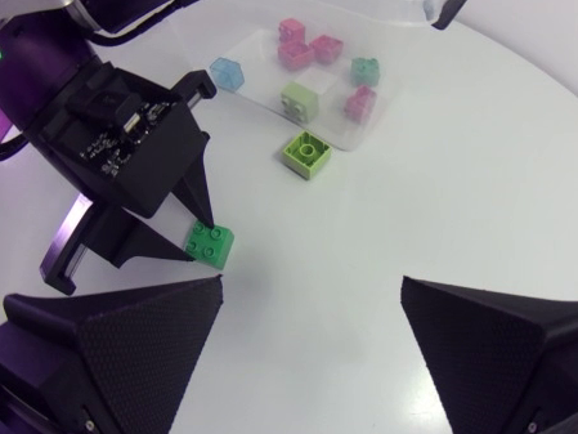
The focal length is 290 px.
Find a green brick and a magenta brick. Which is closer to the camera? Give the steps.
Green brick: pixel (211, 241), depth ~ 22.4 cm
Magenta brick: pixel (328, 48), depth ~ 17.3 cm
Compare the depths: 17.3 < 22.4
Answer: magenta brick
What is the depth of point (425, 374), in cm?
20.0
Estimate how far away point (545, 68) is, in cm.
38.9
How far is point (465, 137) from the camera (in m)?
0.298
